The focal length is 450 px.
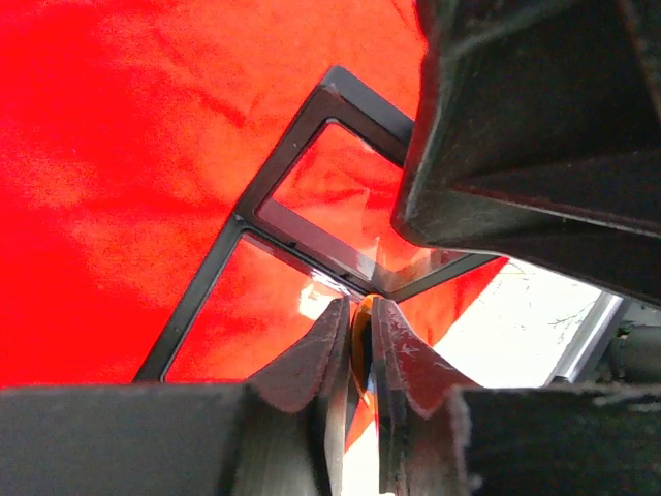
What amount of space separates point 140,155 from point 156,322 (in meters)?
0.090

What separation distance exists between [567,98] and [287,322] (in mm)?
226

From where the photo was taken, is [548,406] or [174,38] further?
[174,38]

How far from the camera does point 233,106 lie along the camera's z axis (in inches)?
10.72

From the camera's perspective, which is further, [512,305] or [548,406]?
[512,305]

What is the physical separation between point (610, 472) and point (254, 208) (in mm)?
129

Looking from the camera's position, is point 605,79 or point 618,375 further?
point 618,375

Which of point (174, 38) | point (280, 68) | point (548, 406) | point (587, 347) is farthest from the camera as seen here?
point (587, 347)

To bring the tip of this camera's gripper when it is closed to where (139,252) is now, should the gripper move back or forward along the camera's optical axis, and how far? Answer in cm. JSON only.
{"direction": "forward", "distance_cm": 9.2}

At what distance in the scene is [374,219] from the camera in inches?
11.72

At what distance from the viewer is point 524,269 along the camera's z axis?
1.163 ft

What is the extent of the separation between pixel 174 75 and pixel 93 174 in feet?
0.236

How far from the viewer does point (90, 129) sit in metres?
0.240

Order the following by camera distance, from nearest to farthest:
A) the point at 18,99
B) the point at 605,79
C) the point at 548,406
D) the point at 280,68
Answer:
the point at 548,406, the point at 605,79, the point at 18,99, the point at 280,68

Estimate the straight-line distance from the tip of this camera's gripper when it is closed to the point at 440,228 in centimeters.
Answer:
5.1

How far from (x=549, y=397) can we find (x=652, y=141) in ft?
0.159

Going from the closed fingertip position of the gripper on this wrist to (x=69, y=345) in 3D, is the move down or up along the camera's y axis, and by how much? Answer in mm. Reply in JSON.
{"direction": "down", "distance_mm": 26}

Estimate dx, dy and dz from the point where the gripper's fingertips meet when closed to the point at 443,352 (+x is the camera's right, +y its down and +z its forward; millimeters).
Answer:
(69, 55, 163)

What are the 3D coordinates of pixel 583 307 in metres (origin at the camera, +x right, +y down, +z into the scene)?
(0.227, 0.053, 0.377)

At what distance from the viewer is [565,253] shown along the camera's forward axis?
0.279 ft

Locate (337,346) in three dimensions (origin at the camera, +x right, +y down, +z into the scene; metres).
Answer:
(0.002, 0.022, 0.097)

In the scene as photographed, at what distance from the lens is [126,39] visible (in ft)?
0.831

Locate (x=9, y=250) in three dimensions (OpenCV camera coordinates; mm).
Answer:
(-149, 1, 220)

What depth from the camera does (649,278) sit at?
71 millimetres

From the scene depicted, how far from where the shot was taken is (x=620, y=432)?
1.13 inches

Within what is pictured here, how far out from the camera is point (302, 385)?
0.076 metres

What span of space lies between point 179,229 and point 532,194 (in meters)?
0.212
